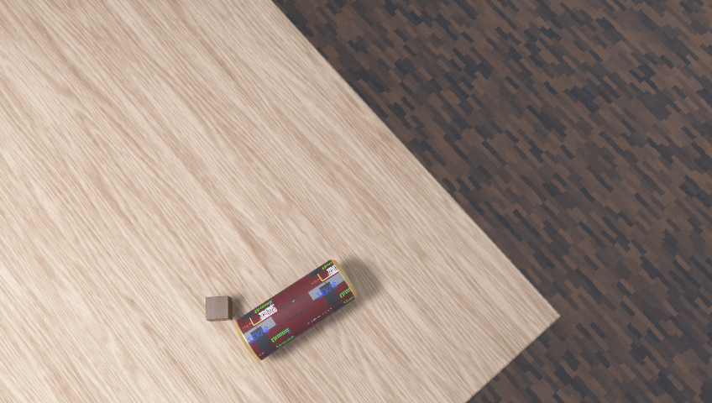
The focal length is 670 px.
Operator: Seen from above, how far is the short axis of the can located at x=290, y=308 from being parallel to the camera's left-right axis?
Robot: 59°.
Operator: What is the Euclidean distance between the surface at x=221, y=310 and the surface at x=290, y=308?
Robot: 0.085 m.
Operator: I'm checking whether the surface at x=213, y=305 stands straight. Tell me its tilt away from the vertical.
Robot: 90°.
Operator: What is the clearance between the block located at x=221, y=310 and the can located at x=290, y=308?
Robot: 0.010 m.
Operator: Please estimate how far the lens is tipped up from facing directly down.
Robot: 14°.
